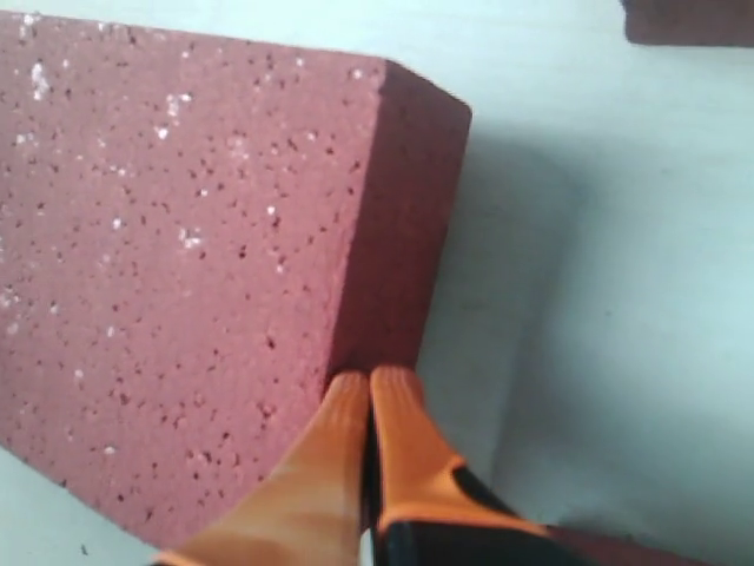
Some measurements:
Q: tell me up or down in the wrist image to point at the speckled brick located at 226,206
Reply in plain English.
A: Needs to go up.
